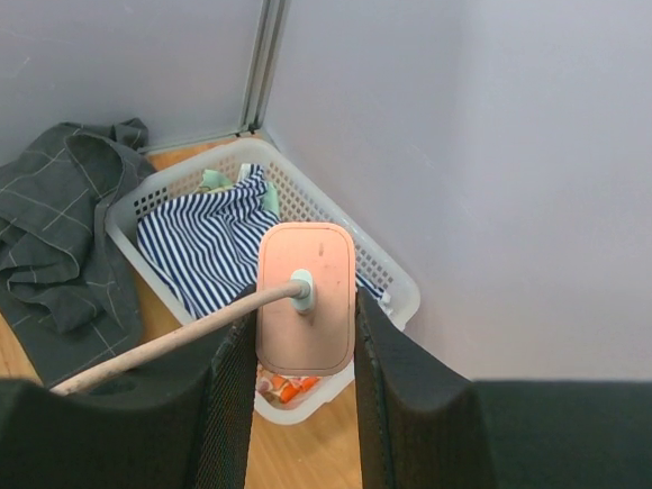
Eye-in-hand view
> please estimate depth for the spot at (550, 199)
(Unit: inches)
18.1in or so.
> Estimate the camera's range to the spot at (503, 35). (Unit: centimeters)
Close to 45.3cm.
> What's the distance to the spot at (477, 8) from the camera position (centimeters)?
I'd say 46.7cm.
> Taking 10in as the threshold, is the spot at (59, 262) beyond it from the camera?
yes
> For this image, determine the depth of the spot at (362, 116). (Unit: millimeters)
Depth: 657mm.
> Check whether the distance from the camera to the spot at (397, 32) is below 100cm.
yes
